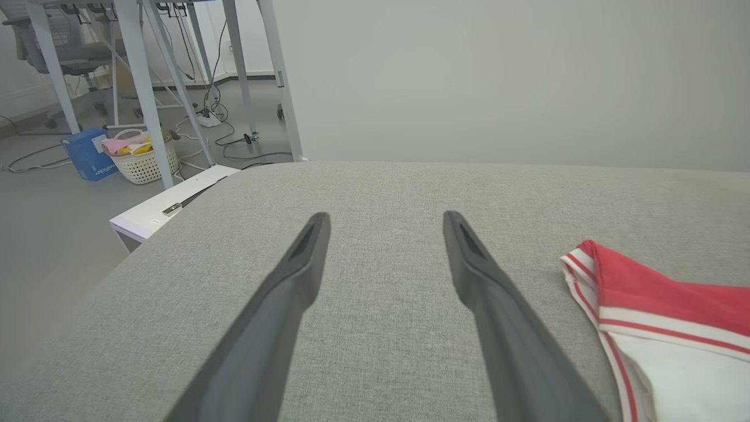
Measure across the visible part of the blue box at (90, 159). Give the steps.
True size ≈ 23.7 cm
Opposite edges: (81, 131), (97, 180)
Size in the image = √((97 - 81)² + (180 - 131)²) = 52 px
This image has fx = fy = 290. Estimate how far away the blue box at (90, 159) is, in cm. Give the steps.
Depth = focal length · true size / size in the image = 290 · 23.7 / 52 = 132.2 cm
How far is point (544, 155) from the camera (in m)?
0.624
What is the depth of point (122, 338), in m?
0.222
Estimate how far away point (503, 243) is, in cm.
27.3
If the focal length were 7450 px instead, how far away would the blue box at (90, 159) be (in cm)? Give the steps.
Depth = focal length · true size / size in the image = 7450 · 23.7 / 52 = 3395.5 cm
